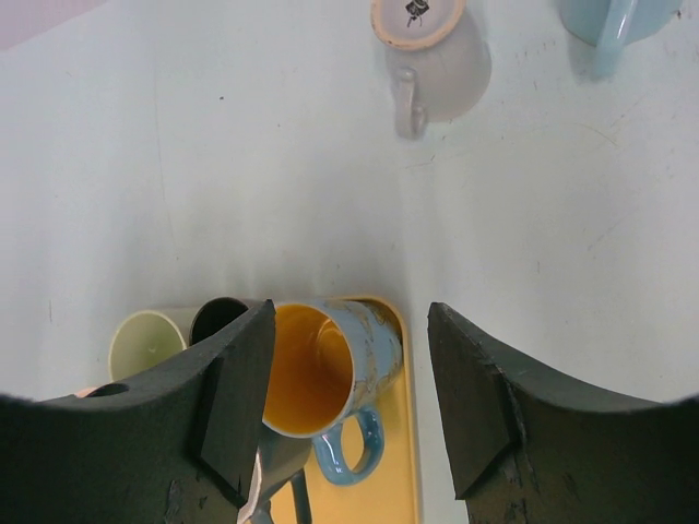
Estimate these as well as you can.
Looking at this photo, which side of the grey mug at (436, 60) holds the light blue mug at (612, 19), left or right?
(A) right (B) left
Answer: A
Setting something down next to the grey mug at (436, 60) but not between the grey mug at (436, 60) and the light blue mug at (612, 19), which side of the grey mug at (436, 60) should it go, right or left?
(A) left (B) right
Answer: A
